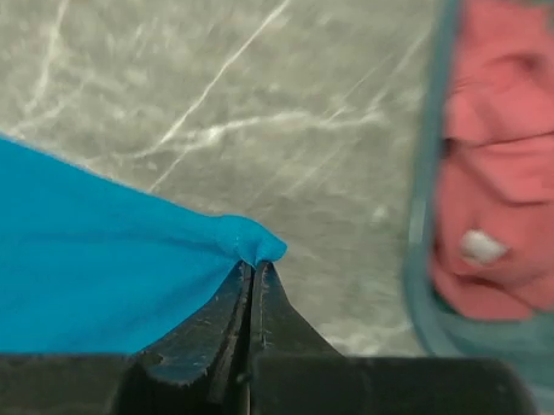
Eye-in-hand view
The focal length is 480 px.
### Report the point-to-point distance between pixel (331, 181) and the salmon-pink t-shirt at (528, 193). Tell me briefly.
Just about 6 inches.

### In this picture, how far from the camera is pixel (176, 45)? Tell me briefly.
Close to 16 inches.

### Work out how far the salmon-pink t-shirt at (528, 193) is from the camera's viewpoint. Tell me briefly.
About 13 inches from the camera.

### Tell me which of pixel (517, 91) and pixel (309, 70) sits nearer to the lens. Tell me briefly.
Pixel (517, 91) is closer.

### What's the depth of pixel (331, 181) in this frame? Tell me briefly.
It's about 16 inches away.

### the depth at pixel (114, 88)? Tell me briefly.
Depth: 15 inches.

